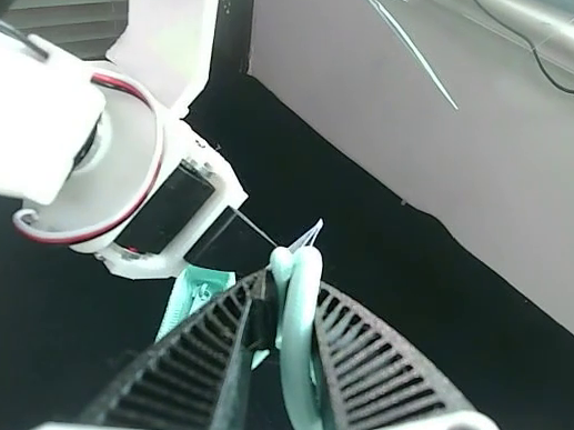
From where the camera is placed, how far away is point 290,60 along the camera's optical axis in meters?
0.774

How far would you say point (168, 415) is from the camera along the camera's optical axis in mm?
87

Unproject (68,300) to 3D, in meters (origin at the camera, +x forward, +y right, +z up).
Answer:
(0.496, -0.207, -0.081)

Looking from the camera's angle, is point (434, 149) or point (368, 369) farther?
point (434, 149)

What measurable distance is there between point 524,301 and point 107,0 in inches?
25.93

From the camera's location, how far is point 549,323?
542 mm

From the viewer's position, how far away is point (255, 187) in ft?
2.148

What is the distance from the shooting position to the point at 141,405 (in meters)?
0.088

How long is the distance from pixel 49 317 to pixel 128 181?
1.240 ft

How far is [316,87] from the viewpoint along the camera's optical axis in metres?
0.745

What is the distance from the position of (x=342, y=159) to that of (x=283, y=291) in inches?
23.98

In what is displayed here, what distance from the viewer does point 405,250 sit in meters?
0.598

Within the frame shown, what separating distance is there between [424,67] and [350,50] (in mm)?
126

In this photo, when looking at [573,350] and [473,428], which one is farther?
[573,350]

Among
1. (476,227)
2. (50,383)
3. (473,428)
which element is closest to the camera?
(473,428)

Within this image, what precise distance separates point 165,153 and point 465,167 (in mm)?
483

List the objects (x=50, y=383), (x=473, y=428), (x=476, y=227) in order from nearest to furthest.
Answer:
(x=473, y=428), (x=50, y=383), (x=476, y=227)

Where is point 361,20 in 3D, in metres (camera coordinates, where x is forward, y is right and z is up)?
(0.622, 0.093, 0.244)

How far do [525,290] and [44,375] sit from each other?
503mm

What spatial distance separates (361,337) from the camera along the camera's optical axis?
0.104 m

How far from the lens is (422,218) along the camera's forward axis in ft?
2.124

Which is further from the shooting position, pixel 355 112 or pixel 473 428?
pixel 355 112

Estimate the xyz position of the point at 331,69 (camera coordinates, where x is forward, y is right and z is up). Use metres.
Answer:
(0.705, 0.063, 0.207)
